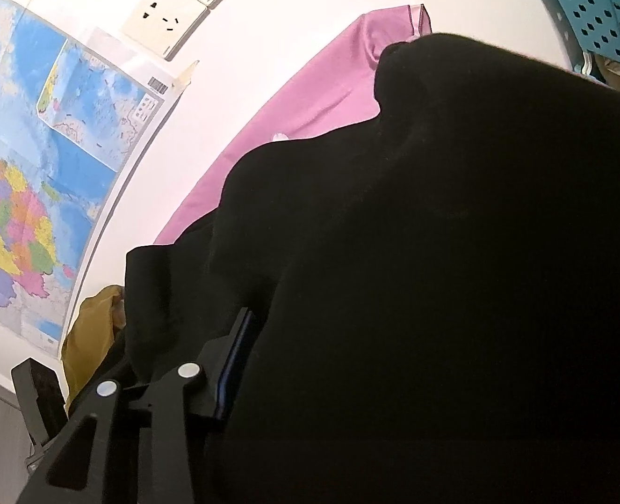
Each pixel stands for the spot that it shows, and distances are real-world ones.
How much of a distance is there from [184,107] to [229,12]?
0.142 metres

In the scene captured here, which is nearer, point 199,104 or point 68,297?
point 199,104

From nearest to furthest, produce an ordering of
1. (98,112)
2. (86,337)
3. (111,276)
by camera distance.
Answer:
1. (98,112)
2. (86,337)
3. (111,276)

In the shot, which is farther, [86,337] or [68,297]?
[68,297]

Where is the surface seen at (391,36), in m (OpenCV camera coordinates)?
(0.105, -0.273, 0.283)

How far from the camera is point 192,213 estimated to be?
1.346 ft

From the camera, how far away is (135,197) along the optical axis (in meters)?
0.394

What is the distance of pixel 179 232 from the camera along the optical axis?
42.8 centimetres

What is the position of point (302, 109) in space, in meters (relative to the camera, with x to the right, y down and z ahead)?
(-0.009, -0.182, 0.342)

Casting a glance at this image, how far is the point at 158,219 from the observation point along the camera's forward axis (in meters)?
0.428

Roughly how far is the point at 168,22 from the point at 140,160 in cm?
20.4

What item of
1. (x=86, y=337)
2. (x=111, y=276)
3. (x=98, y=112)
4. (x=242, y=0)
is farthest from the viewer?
(x=111, y=276)

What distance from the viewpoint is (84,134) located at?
30.5 cm

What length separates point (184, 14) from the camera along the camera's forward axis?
0.242 meters

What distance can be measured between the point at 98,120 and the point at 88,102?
0.033 meters

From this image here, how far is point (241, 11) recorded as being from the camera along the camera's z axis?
25.6 cm

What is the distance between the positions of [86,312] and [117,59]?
1.436 ft

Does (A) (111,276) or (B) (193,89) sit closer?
(B) (193,89)

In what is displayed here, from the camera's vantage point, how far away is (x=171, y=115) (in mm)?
329

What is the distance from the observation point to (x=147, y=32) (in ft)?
0.799

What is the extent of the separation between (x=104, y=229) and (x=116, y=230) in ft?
0.080

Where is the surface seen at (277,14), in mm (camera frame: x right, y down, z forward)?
(-38, -291, 267)

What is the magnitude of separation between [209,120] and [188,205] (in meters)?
0.131
